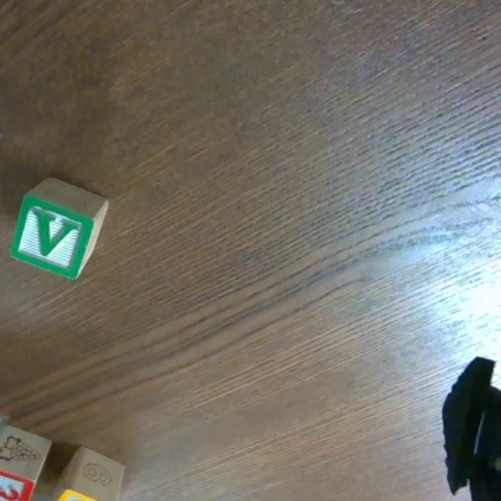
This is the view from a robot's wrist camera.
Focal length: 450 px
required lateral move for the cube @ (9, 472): left
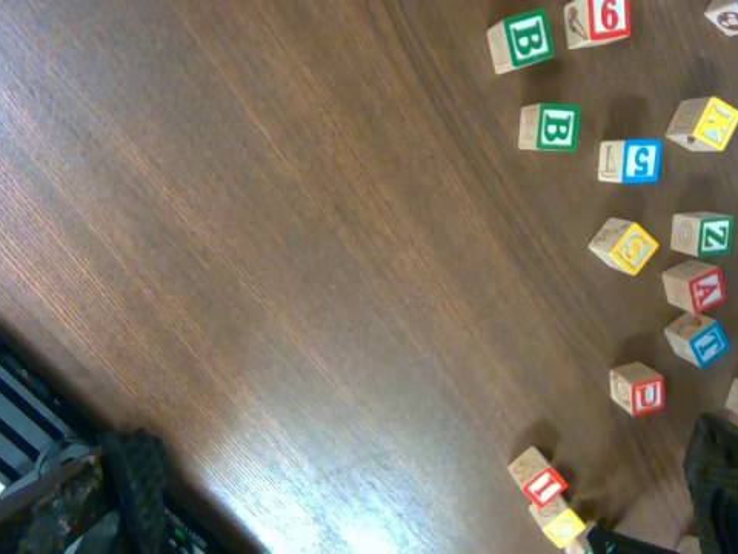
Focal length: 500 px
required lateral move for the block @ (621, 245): right
